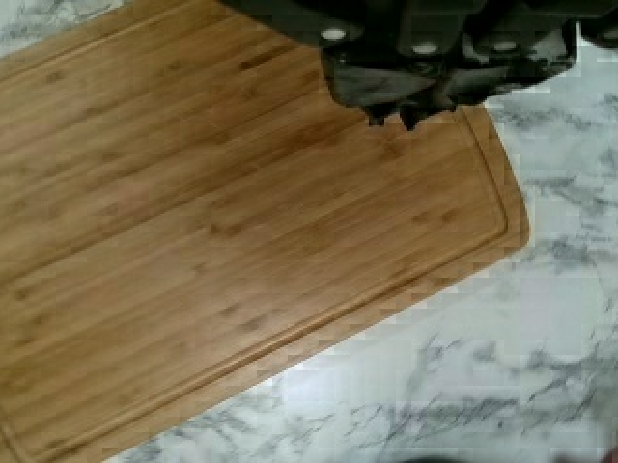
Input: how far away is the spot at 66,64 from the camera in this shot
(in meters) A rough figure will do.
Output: approx. 0.43 m
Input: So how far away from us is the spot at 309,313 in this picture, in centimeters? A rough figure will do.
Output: approx. 41 cm
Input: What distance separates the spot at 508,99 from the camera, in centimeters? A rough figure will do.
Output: approx. 47 cm
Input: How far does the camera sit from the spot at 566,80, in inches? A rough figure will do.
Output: approx. 19 in
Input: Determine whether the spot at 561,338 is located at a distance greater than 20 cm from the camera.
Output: yes
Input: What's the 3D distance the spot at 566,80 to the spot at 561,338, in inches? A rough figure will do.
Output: approx. 8 in
